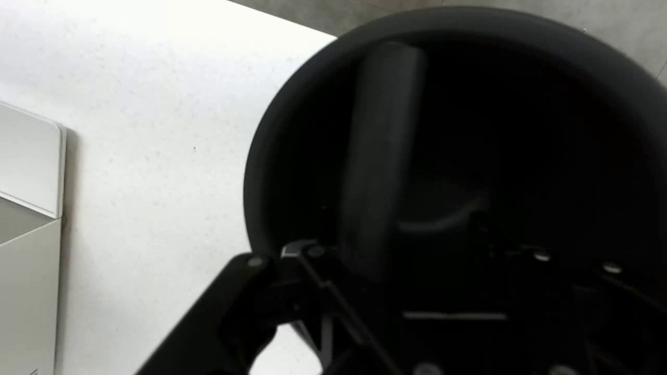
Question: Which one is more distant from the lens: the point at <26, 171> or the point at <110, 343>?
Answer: The point at <110, 343>

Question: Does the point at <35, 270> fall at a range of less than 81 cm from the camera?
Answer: Yes

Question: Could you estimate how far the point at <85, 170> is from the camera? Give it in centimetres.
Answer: 39 cm

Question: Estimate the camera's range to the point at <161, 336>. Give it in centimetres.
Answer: 44 cm

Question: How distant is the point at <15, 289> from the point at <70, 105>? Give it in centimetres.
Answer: 19 cm

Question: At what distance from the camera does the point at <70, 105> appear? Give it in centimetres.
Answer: 36 cm

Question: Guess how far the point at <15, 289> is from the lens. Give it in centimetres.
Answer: 37 cm

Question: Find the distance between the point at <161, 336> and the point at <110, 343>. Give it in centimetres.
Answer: 7 cm

